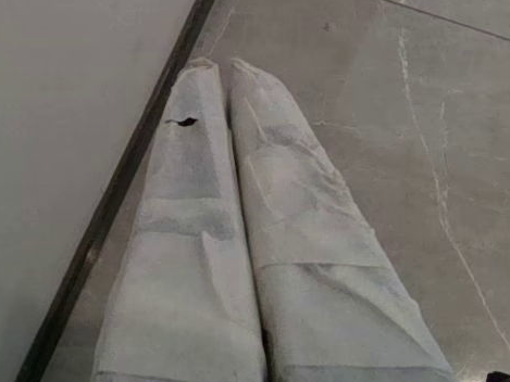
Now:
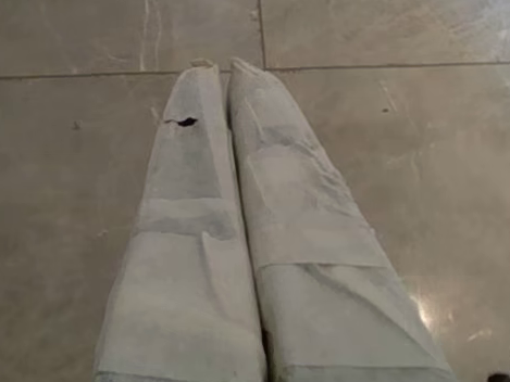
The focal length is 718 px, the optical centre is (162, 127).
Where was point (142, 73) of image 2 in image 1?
[401, 5]
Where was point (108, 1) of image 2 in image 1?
out of view
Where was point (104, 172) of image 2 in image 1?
[338, 75]
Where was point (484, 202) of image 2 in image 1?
out of view
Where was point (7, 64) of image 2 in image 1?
out of view
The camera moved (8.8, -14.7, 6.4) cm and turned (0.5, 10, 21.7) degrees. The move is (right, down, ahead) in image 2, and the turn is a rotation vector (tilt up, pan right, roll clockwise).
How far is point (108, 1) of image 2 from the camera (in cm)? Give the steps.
Same point in image 1: out of view, so can't triangulate
Estimated depth: about 87.5 cm
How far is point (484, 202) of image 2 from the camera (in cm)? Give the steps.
Same point in image 1: out of view, so can't triangulate
Estimated depth: about 75.9 cm
